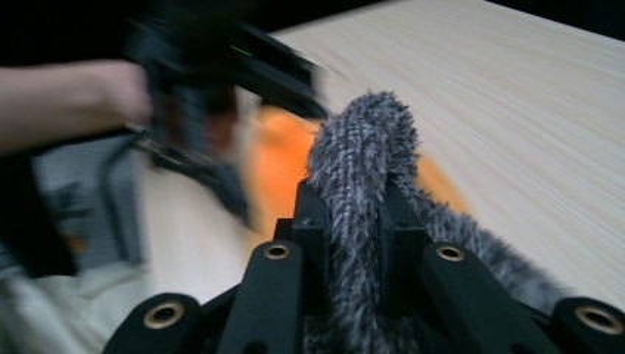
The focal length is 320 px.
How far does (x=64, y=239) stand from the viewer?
436 mm

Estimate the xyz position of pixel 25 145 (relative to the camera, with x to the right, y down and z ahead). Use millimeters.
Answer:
(-256, -28, 284)

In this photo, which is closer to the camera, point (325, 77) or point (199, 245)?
point (199, 245)

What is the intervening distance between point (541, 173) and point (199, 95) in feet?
0.90

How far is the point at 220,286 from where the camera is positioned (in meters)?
0.22

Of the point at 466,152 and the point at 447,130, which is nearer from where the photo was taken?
the point at 466,152

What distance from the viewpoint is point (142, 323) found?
5.4 cm

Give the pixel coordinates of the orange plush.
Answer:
(276, 168)

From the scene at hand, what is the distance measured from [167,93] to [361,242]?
144 mm

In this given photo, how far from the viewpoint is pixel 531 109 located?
0.33 m

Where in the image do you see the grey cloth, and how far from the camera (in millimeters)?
[361,164], 90 millimeters

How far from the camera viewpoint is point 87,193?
1303 millimetres

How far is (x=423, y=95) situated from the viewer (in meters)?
0.37

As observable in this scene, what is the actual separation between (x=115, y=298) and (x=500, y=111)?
17.30 inches

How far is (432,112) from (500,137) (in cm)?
7.1

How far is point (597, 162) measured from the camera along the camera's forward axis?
0.880ft

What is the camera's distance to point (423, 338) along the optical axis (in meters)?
0.06

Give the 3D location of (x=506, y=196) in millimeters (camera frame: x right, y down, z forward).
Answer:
(154, 16, 253)

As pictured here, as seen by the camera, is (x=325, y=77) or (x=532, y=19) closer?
(x=325, y=77)
